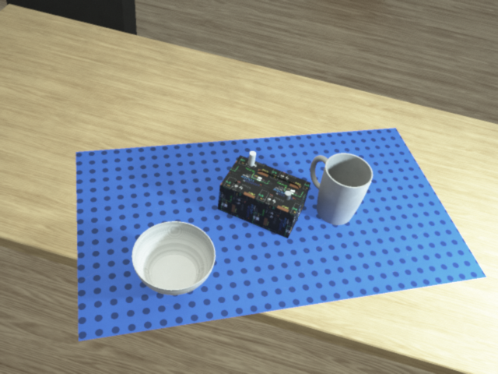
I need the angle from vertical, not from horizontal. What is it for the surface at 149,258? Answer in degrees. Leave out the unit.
37
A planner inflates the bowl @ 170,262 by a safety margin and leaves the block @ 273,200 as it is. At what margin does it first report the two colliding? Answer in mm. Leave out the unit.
92
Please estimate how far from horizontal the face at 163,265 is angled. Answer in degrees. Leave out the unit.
0
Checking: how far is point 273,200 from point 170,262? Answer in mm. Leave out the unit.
192
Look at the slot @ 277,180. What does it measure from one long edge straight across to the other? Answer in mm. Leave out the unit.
16
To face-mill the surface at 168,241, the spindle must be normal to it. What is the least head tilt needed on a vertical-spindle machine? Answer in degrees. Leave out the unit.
57
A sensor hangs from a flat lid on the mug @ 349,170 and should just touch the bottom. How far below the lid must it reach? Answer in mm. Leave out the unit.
97
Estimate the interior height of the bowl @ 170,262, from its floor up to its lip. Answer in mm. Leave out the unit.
51
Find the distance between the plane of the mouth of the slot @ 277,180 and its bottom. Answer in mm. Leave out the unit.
4
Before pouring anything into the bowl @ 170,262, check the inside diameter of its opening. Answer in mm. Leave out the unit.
119
